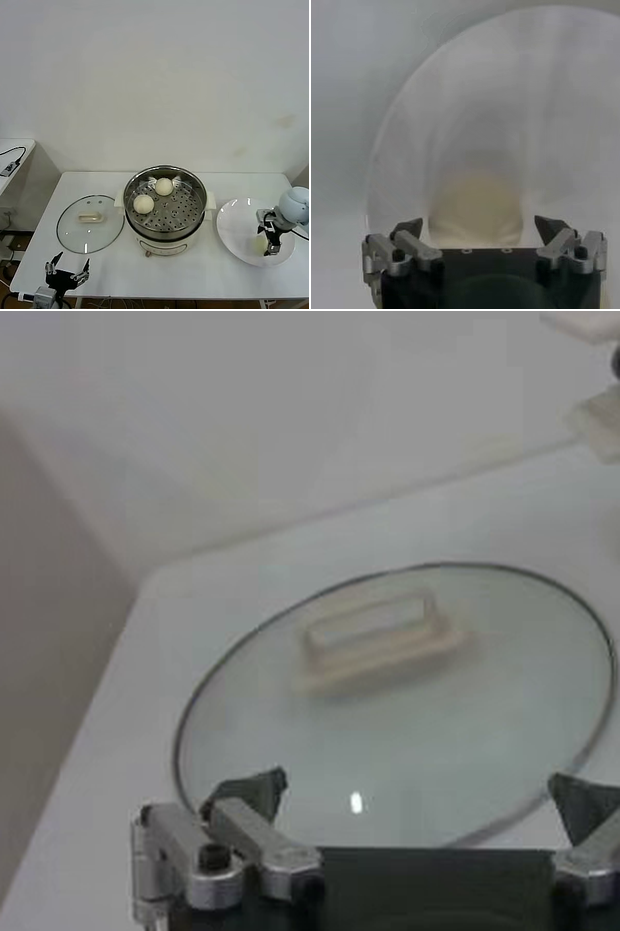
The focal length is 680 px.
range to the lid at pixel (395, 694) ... 42.3 cm
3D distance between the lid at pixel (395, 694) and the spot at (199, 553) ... 35.4 cm
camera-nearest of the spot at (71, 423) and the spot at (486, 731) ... the spot at (486, 731)
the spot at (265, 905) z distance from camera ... 14.7 cm
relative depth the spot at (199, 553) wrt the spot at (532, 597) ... 25.7 cm
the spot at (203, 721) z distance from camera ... 47.0 cm
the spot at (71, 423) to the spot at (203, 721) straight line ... 34.7 cm
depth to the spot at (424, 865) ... 15.8 cm
